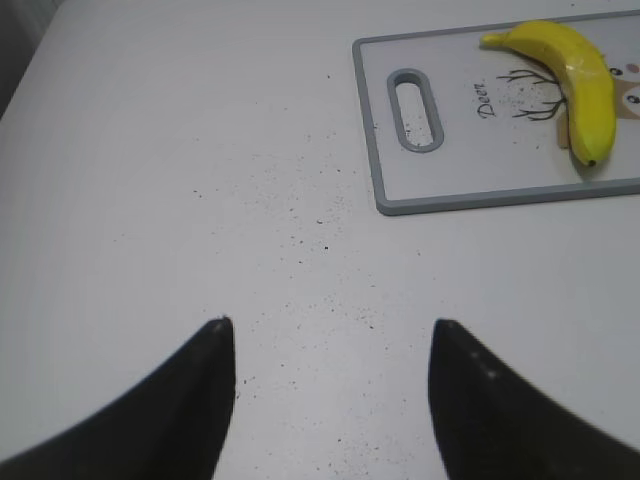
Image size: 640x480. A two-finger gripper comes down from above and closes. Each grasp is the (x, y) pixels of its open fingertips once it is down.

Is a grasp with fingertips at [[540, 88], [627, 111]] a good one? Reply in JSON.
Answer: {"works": true}

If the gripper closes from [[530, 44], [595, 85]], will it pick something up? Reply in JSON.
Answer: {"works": false, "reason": "too_narrow"}

